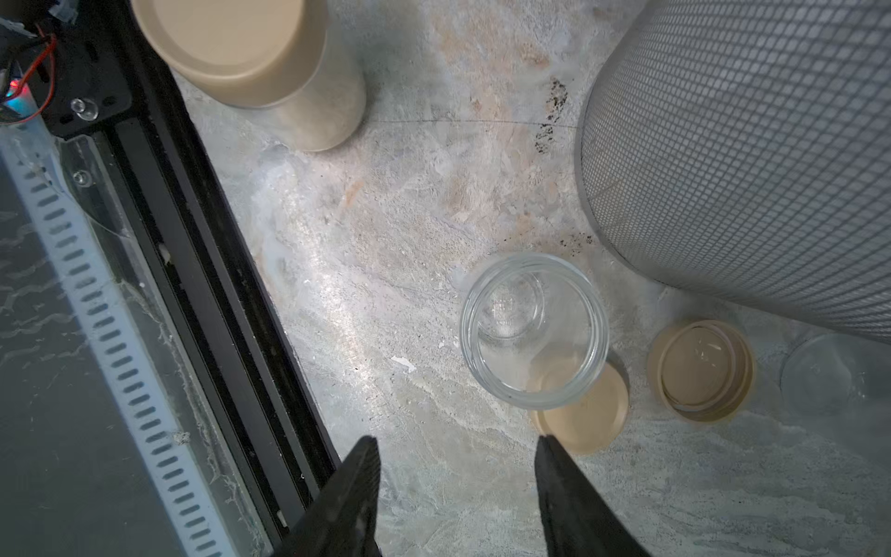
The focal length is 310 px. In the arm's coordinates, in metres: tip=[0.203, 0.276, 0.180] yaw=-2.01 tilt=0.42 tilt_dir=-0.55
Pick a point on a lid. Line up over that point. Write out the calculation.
Lid: at (246, 49)
Spot straight below the gripper: (445, 328)
Gap right in the image ~ -0.096 m
Gap up in the image ~ 0.146 m
Image right, in the arm's axes = (cos(yaw), sin(yaw)) = (cos(-2.01), sin(-2.01)) = (-0.425, -0.905)
Image up, in the arm's axes = (-sin(yaw), cos(yaw)) = (0.905, -0.425)
Move = gap right * image right + gap up * image up = -0.096 * (-0.425, -0.905) + 0.146 * (0.905, -0.425) = (0.173, 0.025) m
Goal = tip + move = (0.203, 0.276) + (0.173, 0.025) = (0.376, 0.301) m
Distance to move = sqrt(0.173**2 + 0.025**2) = 0.175 m
Already lined up (within 0.02 m)? 0.175 >= 0.02, so no
